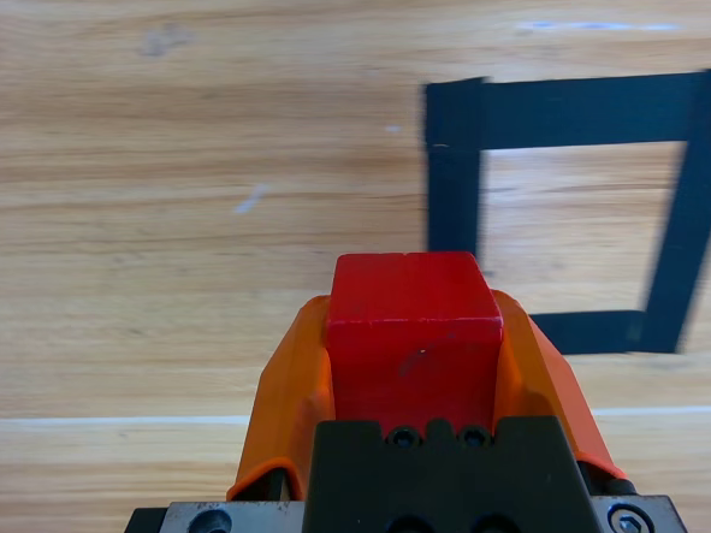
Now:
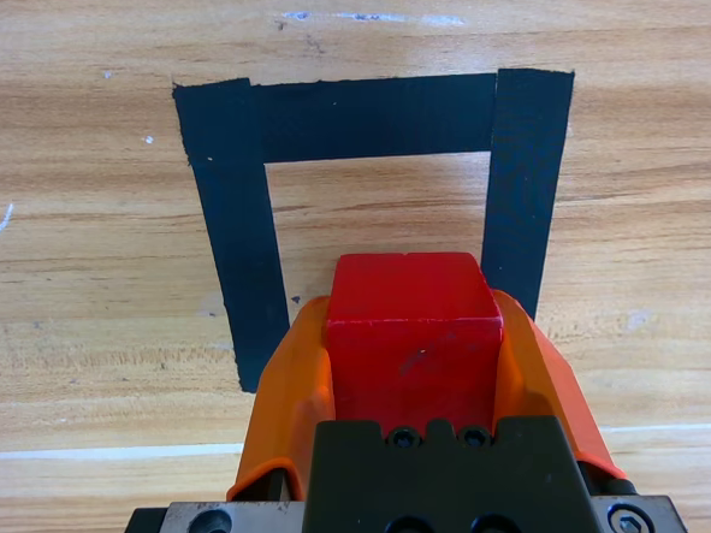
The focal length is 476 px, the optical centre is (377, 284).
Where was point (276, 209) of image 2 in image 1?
[487, 191]
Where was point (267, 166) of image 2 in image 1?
[488, 152]
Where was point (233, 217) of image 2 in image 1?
[449, 197]
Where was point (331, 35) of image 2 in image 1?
[563, 41]
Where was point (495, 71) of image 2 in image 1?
[696, 71]
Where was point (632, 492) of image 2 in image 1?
on the gripper
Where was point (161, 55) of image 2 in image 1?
[418, 57]
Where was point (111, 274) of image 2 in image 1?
[330, 248]
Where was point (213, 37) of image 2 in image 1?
[464, 43]
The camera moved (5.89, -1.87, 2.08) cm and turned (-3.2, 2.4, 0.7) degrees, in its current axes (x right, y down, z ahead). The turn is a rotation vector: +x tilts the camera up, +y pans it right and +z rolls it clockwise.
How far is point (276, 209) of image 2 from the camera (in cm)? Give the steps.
Match in image 1: (487, 191)
Lens distortion: small
With the camera's turn undone = (487, 191) rotated by (3.2, -2.4, -0.7) degrees = (466, 163)
Shift in x = 466 − 276 = 190 px
Pixels from centre = 466 − 377 = 89 px
Depth = (focal length × move right − pixels from centre × move ahead) ÷ shift = (476 × 5.89 − 89 × 2.08) ÷ 190 = (2803.64 − 185.12) ÷ 190 = 2618.52 ÷ 190 = 13.8 cm
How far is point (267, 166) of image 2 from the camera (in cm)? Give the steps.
Match in image 1: (488, 152)
Lens distortion: small
With the camera's turn undone = (488, 152) rotated by (3.2, -2.4, -0.7) degrees = (467, 123)
Shift in x = 467 − 267 = 200 px
Pixels from centre = 467 − 377 = 90 px
Depth = (focal length × move right − pixels from centre × move ahead) ÷ shift = (476 × 5.89 − 90 × 2.08) ÷ 200 = (2803.64 − 187.2) ÷ 200 = 2616.44 ÷ 200 = 13.1 cm
